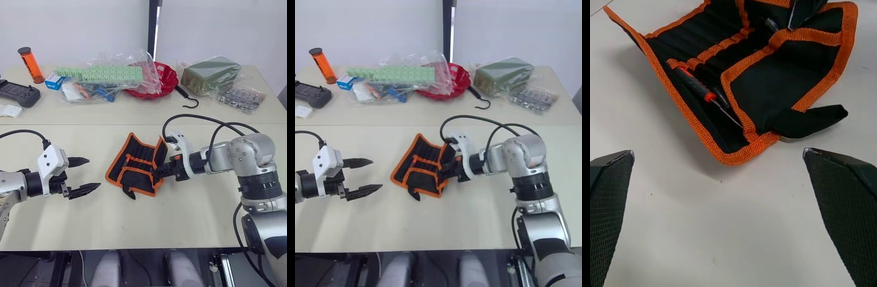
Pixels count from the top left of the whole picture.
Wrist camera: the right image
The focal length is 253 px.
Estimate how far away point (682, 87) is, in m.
0.193
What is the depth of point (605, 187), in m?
0.073
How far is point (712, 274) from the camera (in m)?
0.132
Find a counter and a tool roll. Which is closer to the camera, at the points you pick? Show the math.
Counter: at (685, 235), depth ≈ 14.8 cm
Tool roll: at (762, 89), depth ≈ 20.3 cm
Compare the depths: 14.8 < 20.3
Closer to the camera: counter
